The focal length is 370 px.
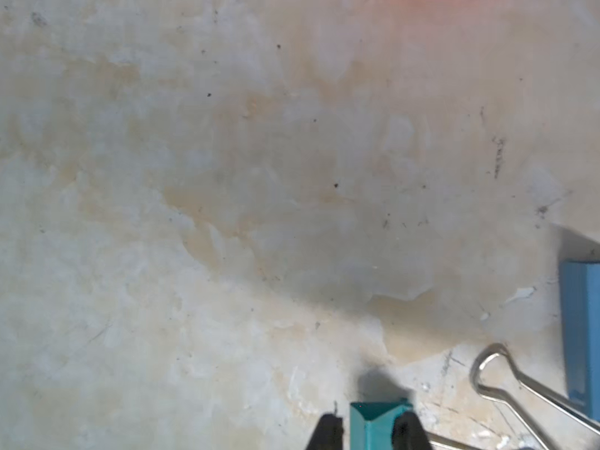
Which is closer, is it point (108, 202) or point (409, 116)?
point (409, 116)

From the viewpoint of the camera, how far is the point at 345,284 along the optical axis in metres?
0.17

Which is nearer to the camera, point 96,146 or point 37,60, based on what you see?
point 96,146

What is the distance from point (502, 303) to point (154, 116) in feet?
0.66

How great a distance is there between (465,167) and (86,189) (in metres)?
0.21

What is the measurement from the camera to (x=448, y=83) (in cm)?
15.6

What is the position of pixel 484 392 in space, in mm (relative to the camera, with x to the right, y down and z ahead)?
(77, 66, 144)

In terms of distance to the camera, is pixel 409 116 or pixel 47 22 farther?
pixel 47 22

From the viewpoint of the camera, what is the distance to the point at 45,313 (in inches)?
9.93

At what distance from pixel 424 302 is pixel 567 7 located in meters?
0.13

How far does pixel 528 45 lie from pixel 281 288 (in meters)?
0.15

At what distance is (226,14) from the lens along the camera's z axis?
206 mm

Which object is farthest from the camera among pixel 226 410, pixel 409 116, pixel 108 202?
pixel 108 202

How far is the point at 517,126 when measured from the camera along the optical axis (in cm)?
14.3

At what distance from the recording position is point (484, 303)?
14.6 cm

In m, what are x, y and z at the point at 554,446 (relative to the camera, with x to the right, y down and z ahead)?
(0.101, 0.083, 0.132)

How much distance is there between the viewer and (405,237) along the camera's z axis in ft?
0.53

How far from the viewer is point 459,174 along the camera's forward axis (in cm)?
15.3

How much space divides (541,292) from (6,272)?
303 millimetres

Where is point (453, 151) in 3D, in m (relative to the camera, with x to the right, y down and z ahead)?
(0.068, -0.030, 0.154)

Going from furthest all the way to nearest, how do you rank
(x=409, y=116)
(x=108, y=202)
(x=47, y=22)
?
(x=47, y=22) > (x=108, y=202) > (x=409, y=116)

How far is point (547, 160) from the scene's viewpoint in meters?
0.14

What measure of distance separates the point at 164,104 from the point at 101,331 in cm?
12.3
